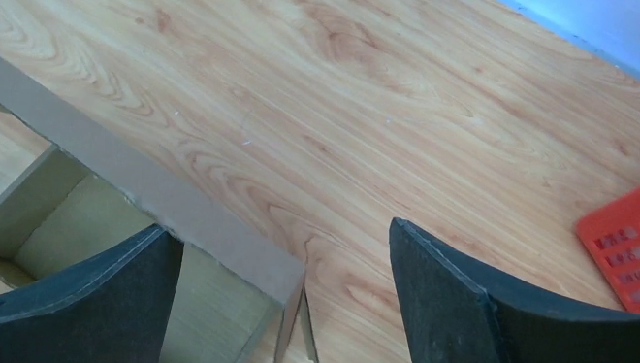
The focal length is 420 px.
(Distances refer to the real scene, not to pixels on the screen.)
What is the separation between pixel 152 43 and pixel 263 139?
0.444ft

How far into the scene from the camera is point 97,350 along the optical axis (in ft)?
0.26

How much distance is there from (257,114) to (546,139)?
0.27 m

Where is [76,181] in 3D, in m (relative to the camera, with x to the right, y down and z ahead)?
(-0.183, 0.000, 0.296)

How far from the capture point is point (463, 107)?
1.292 ft

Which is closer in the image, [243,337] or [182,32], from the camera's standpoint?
[243,337]

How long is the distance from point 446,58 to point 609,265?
22.2 centimetres

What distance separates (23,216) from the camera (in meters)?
0.26

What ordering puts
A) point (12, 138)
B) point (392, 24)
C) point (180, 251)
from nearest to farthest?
point (180, 251)
point (12, 138)
point (392, 24)

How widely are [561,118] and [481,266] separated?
37.1cm

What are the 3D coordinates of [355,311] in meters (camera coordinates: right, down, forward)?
(0.025, 0.095, 0.308)

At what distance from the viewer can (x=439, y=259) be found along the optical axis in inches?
4.10

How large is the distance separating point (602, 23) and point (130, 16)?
1.546 ft

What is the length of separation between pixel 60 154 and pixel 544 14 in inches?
19.19

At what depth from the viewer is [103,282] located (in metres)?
0.08

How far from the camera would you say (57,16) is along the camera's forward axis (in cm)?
35.1

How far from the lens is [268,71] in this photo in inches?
14.57

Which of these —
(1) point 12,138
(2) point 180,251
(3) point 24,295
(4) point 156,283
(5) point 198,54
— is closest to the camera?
(3) point 24,295

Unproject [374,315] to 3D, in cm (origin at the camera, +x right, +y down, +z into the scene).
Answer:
(4.0, 9.9, 31.0)

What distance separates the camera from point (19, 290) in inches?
3.20

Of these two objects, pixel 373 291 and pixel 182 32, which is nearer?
pixel 373 291

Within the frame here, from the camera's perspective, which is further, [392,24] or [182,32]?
[392,24]

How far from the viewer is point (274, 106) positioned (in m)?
0.36
